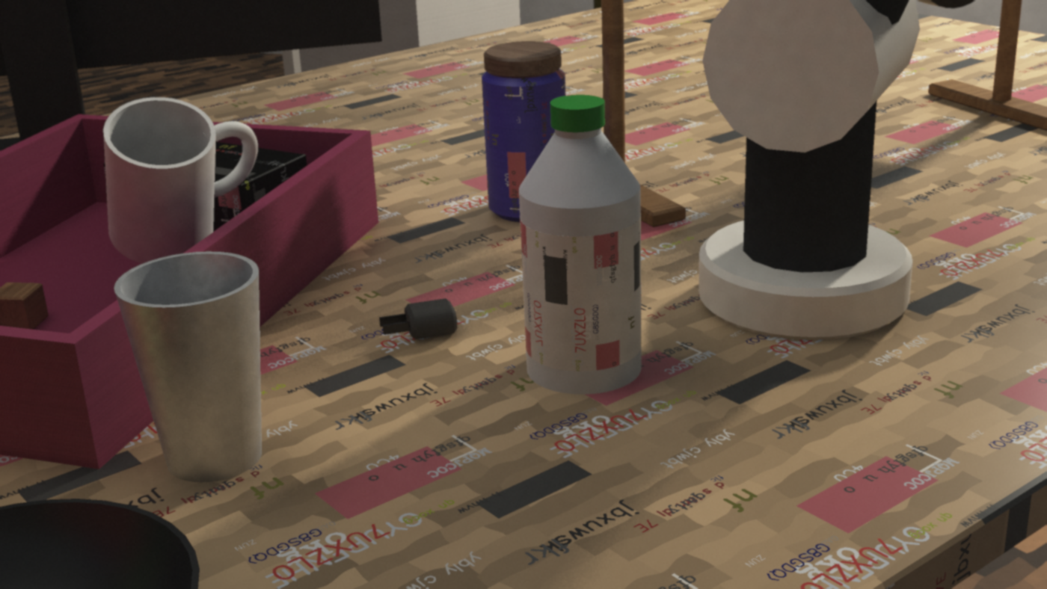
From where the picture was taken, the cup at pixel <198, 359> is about 66.6 cm away.
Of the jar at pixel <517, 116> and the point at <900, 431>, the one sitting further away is the jar at pixel <517, 116>.
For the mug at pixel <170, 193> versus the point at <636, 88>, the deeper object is the point at <636, 88>.
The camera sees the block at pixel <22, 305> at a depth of 86.7 cm.
